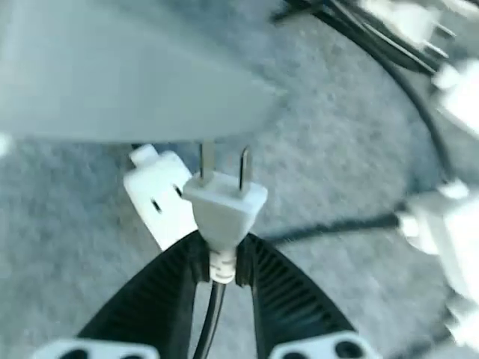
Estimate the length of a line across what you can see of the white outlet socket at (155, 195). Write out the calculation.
True span: about 3.0 cm
Edge pixels: (135, 208), (191, 173)
Span in pixels = sqrt((191 - 135)^2 + (208 - 173)^2) = 66 px
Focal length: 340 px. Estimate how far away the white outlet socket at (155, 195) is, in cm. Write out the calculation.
Depth = focal length * true span / span in pixels = 340 * 3.0 / 66 = 15.5 cm
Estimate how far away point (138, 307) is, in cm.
8.8
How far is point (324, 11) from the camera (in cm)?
18.2
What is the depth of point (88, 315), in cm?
17.1
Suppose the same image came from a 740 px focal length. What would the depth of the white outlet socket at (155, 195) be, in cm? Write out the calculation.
Depth = focal length * true span / span in pixels = 740 * 3.0 / 66 = 33.6 cm
